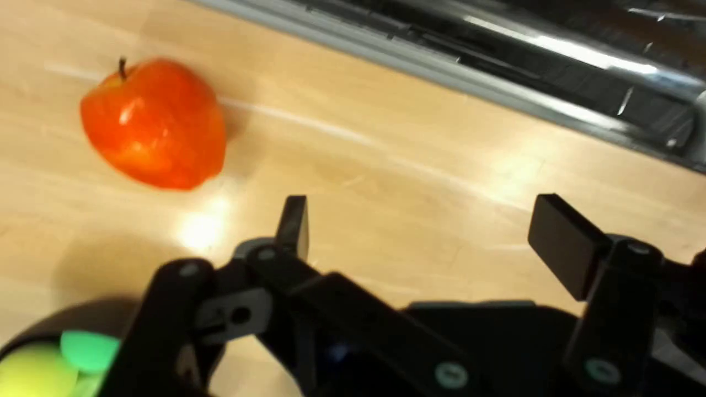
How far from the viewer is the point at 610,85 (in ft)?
1.036

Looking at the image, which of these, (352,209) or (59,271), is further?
(59,271)

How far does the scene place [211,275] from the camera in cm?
10.8

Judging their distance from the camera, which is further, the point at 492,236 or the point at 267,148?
the point at 492,236

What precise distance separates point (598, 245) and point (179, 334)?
119mm

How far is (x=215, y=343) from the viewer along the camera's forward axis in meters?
0.108

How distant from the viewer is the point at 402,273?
0.370 meters

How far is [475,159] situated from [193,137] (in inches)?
8.08

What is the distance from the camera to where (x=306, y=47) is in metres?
0.278

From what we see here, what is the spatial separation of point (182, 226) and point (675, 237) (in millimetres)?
425

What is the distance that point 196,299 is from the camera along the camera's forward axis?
0.320 feet

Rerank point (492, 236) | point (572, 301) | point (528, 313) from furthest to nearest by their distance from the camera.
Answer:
point (572, 301) > point (492, 236) > point (528, 313)

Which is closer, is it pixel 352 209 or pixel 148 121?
pixel 148 121

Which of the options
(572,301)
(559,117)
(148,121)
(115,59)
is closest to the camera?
(148,121)

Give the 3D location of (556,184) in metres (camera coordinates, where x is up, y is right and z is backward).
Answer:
(0.008, 0.162, -0.326)

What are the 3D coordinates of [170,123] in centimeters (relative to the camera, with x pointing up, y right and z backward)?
(4.2, -10.9, -23.7)

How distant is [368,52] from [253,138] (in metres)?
0.107

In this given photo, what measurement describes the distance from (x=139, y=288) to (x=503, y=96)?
360 millimetres

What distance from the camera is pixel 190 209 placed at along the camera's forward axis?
13.17 inches

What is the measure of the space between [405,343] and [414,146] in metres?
0.245

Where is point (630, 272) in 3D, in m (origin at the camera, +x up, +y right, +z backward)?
(-0.019, 0.067, -0.098)

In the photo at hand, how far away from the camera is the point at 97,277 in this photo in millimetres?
369

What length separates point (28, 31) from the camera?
0.271 meters
